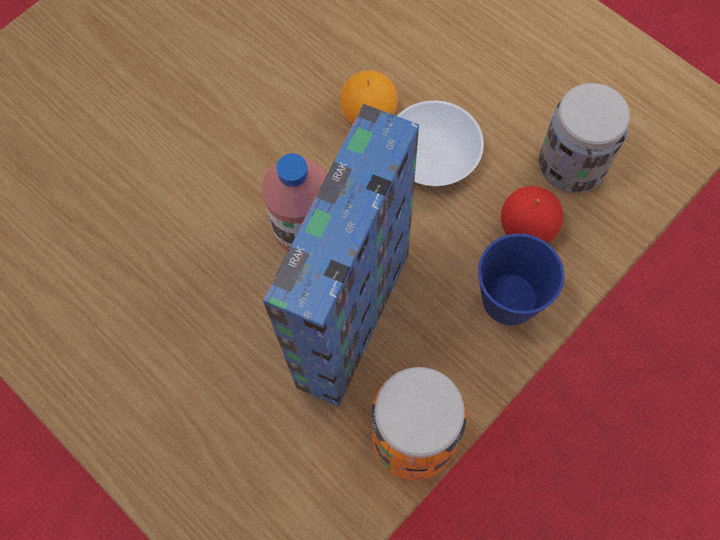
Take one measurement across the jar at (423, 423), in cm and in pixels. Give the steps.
Physical size ≈ 8.3 cm
Opposite edges: (371, 423), (465, 423)
Size in the image = 465 − 371 = 94 px
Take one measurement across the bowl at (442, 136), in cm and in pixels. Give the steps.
Physical size ≈ 10.0 cm
Opposite edges: (433, 100), (455, 181)
Size in the image = √((455 − 433)² + (181 − 100)²) = 84 px
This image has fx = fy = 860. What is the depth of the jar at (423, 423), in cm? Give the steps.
Distance from the camera = focal length × physical size / size in the image = 860 × 8.3 / 94 = 75.9 cm
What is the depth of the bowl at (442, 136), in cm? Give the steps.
Distance from the camera = focal length × physical size / size in the image = 860 × 10.0 / 84 = 102.4 cm
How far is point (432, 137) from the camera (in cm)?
99.9
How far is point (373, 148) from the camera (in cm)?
68.2
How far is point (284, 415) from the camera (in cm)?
88.8
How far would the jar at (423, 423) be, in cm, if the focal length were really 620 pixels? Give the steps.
Distance from the camera = focal length × physical size / size in the image = 620 × 8.3 / 94 = 54.7 cm
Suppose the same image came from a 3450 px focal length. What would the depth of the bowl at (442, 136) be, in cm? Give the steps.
Distance from the camera = focal length × physical size / size in the image = 3450 × 10.0 / 84 = 410.7 cm
